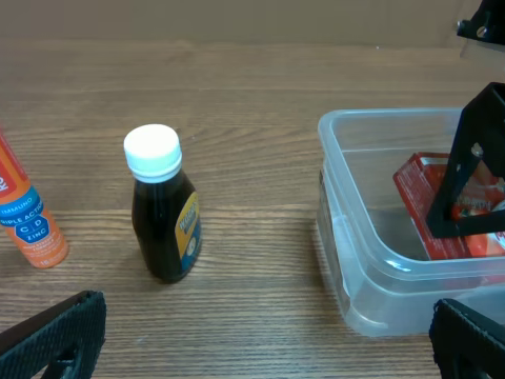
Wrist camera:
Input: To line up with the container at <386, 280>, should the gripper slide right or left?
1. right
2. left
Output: 1
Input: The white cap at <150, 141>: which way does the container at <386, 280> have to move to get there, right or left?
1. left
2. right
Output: 1
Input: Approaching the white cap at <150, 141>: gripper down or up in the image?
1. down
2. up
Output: 2
